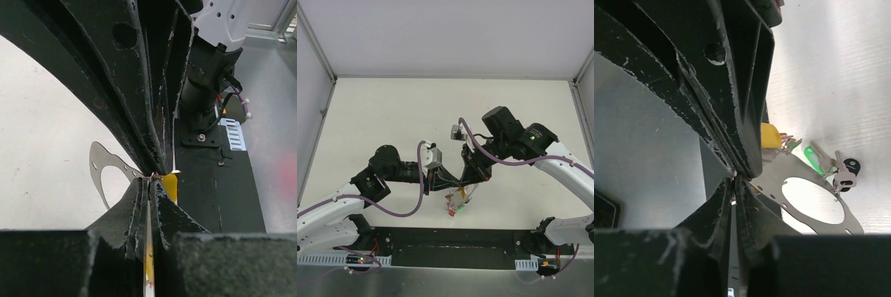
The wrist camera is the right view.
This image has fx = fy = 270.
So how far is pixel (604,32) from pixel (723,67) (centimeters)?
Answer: 4
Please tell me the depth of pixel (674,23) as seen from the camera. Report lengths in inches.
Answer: 3
